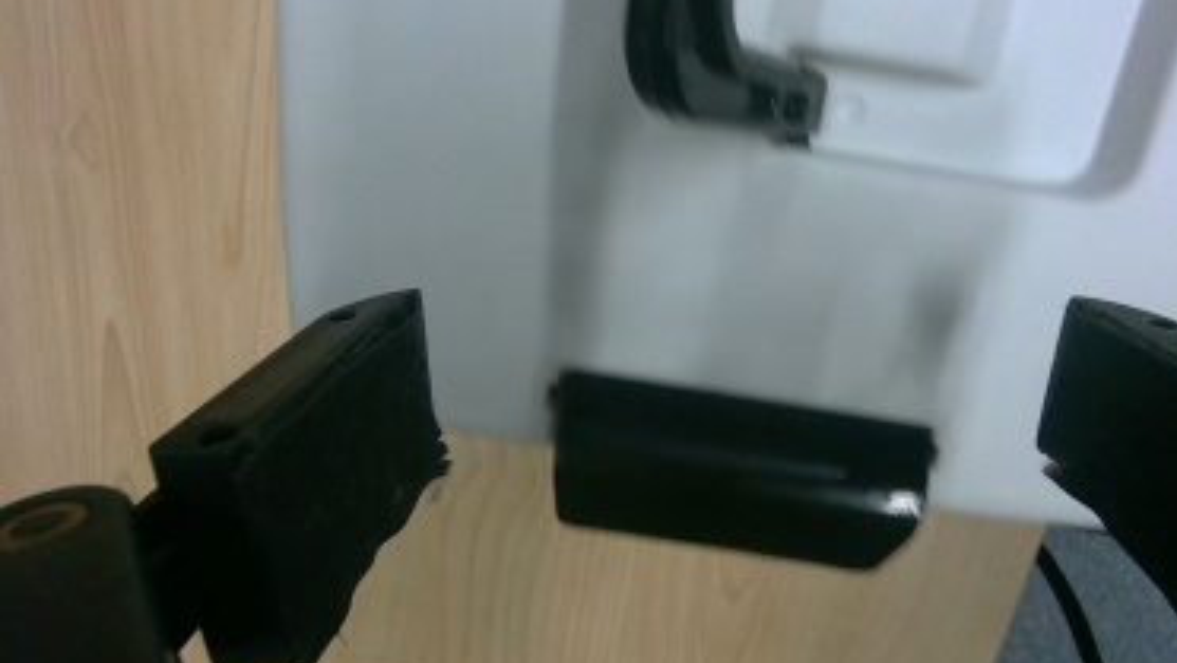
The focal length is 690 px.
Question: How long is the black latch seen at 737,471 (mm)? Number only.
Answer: 68

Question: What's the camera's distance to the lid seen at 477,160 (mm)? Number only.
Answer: 118

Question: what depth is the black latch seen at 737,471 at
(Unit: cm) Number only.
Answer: 12.4

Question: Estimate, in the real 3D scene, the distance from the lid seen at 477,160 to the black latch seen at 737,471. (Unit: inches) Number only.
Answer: 2.8

